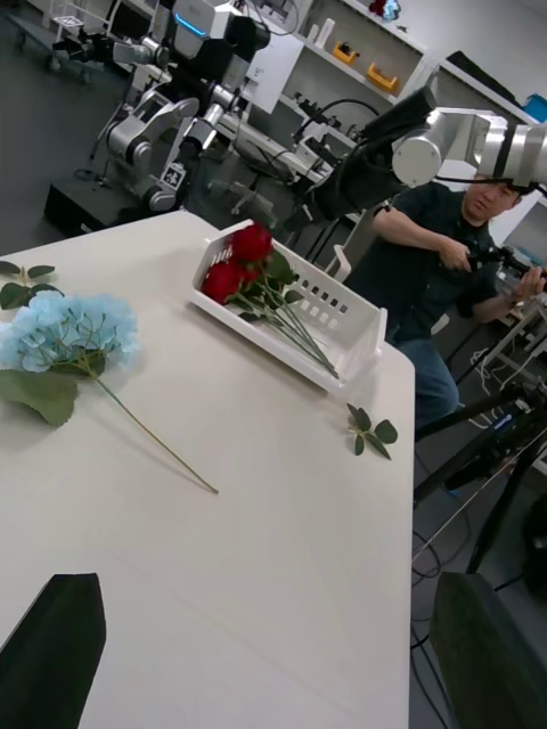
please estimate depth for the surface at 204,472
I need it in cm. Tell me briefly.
The surface at 204,472 lies at roughly 54.4 centimeters from the camera.

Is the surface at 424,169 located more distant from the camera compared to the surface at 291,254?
no

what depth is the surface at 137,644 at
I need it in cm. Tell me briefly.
Measured from the camera, the surface at 137,644 is 36.9 centimeters away.

